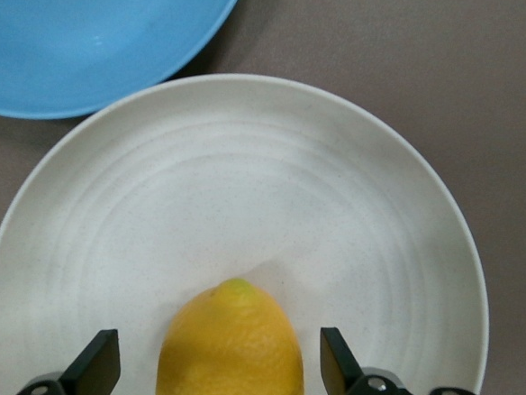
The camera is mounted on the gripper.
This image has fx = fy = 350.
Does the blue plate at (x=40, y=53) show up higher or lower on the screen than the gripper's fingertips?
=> higher
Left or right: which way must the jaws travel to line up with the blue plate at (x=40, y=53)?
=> left
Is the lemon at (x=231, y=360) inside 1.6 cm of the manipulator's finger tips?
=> no
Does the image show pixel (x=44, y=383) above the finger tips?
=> no
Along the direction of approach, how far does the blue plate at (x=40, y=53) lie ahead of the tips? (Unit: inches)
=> about 0.9 in
